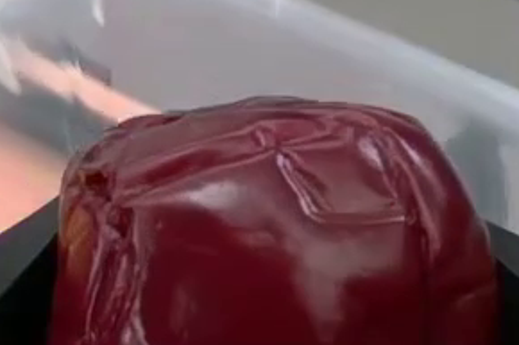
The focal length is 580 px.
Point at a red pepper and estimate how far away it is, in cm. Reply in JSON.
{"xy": [274, 286], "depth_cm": 6.3}
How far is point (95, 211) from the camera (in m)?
0.07
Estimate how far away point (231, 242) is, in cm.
6.5
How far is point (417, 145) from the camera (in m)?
0.07
